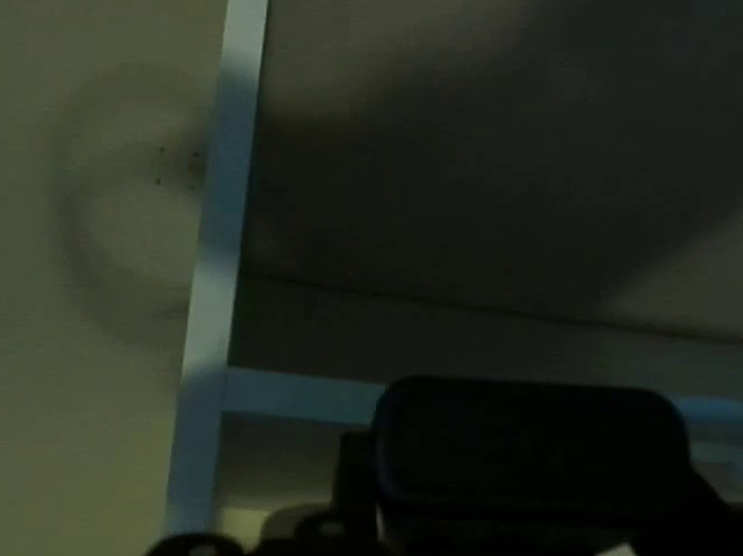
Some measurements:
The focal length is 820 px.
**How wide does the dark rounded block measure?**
Looks like 2.2 cm.

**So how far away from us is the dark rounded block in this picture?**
About 13.0 cm.

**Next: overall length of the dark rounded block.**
Somewhere around 5.1 cm.

